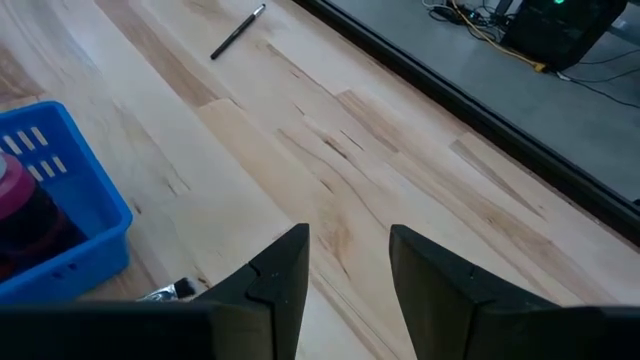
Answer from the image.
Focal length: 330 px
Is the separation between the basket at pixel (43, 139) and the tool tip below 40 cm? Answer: Yes.
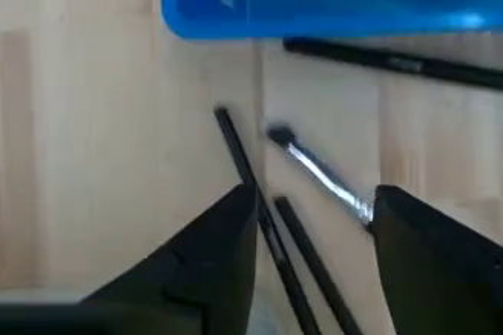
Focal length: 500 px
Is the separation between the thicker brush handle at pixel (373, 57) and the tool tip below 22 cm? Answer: Yes.
